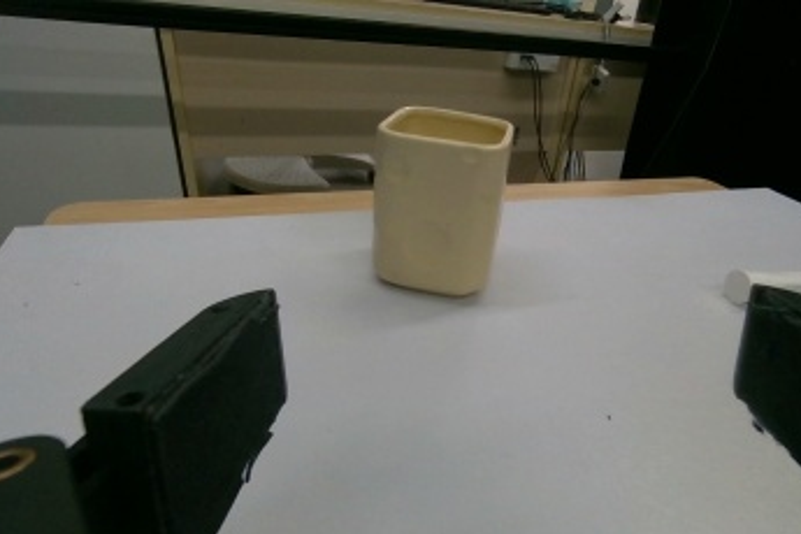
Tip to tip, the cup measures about 13 cm.
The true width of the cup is 8 cm.
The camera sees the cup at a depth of 31 cm.
